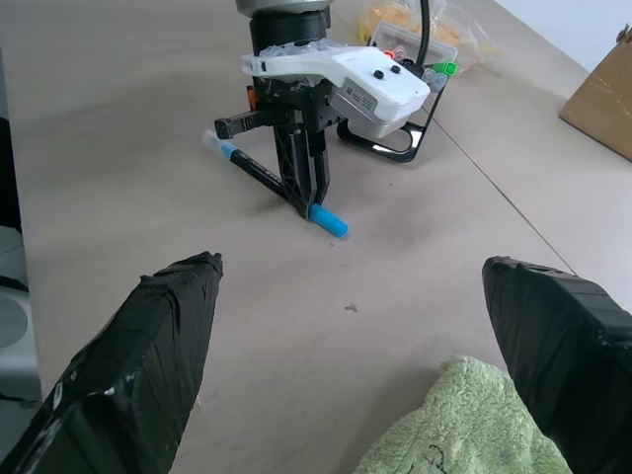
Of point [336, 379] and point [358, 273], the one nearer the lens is point [336, 379].
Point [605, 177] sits 44 cm from the camera.
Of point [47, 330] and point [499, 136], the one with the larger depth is point [499, 136].
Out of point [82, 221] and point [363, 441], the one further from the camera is point [82, 221].
